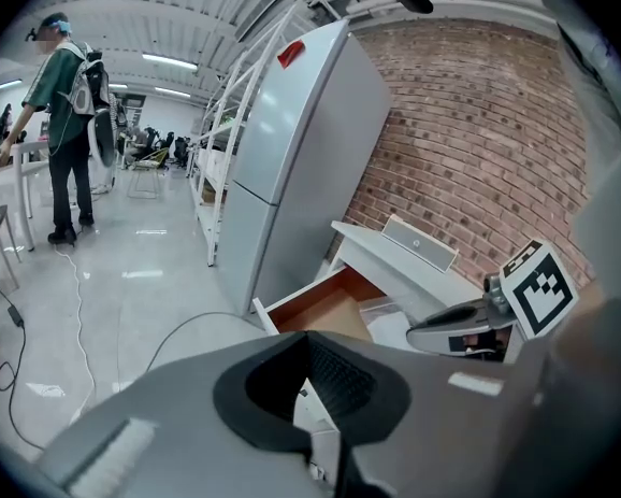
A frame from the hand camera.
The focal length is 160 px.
Query: Pixel 391,233 or pixel 303,319, which one's closer?
Result: Pixel 303,319
Query: I want to know how far the drawer at 328,309 is from the camera.
Result: Around 18.5 inches
Query: I'd like the distance from the camera to pixel 387,146.
Result: Around 33.0 inches
Query: Would you say pixel 168,237 is behind pixel 390,339, depth-wise, from the camera's view? Yes or no?
Result: Yes
Query: What distance is pixel 349,216 from the camera at?
Result: Around 40.8 inches
Query: Say whether pixel 162,207 is located less than 30 inches from the camera that shot this. Yes or no?
Result: No
